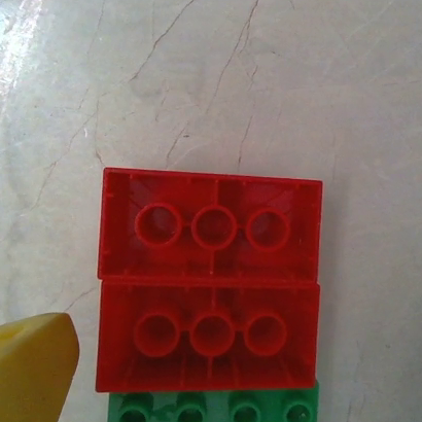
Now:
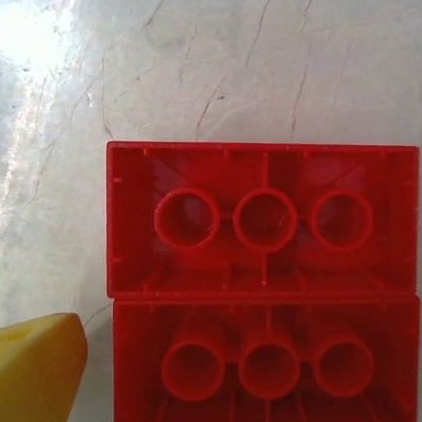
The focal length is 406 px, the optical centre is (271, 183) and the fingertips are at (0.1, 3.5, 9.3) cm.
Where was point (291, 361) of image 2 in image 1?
[228, 329]
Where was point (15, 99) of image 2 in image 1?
[26, 128]
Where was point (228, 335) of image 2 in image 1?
[183, 312]
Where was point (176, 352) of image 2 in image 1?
[145, 320]
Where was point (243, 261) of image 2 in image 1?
[196, 259]
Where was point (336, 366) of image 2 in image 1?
[260, 334]
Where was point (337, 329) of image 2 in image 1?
[261, 307]
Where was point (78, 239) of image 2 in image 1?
[69, 238]
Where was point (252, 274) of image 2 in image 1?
[203, 267]
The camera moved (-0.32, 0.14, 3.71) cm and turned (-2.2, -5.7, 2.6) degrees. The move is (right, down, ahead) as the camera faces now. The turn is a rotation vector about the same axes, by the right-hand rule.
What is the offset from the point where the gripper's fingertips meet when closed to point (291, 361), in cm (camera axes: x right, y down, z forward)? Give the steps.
Same point in image 1: (228, 329)
Lens distortion: small
With the camera's turn undone = (228, 329) rotated by (2.2, 5.7, -2.6) degrees = (275, 312)
Shift in y = 312 − 361 = -49 px
Pixels from centre = 312 − 183 = 129 px
Depth = (focal length × move down − pixels from centre × move ahead) ÷ shift = (406 × 0.14 − 129 × 3.71) ÷ (-49) = (56.84 − 478.59) ÷ (-49) = -421.75 ÷ (-49) = 8.6 cm
Right of the camera = (x − centre x) × depth ÷ focal length = (291 − 271) × 8.6 ÷ 406 = 0.4 cm
Down from the camera = (y − centre y) × depth ÷ focal length = (361 − 183) × 8.6 ÷ 406 = 3.8 cm
From the fingertips = (right, down, depth) − fingertips = (0.4, 3.8, 8.6) − (0.1, 3.5, 9.3) = (0.3, 0.3, -0.7) cm
Would closing now pinch that exact spot? yes
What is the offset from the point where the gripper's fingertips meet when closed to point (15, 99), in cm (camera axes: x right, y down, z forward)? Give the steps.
Same point in image 1: (26, 128)
Lens distortion: small
With the camera's turn undone = (26, 128) rotated by (2.2, 5.7, -2.6) degrees = (75, 125)
Shift in x = 75 − 15 = 60 px
Pixels from centre = 75 − 271 = -196 px
Depth = (focal length × move right − pixels from centre × move ahead) ÷ shift = (406 × (-0.32) − (-196) × 3.71) ÷ 60 = (-129.92 − (-727.16)) ÷ 60 = 597.24 ÷ 60 = 10.0 cm
Right of the camera = (x − centre x) × depth ÷ focal length = (15 − 271) × 10.0 ÷ 406 = -6.3 cm
Down from the camera = (y − centre y) × depth ÷ focal length = (99 − 183) × 10.0 ÷ 406 = -2.1 cm
From the fingertips = (right, down, depth) − fingertips = (-6.3, -2.1, 10.0) − (0.1, 3.5, 9.3) = (-6.4, -5.6, 0.7) cm
Would closing now pinch that exact spot? no
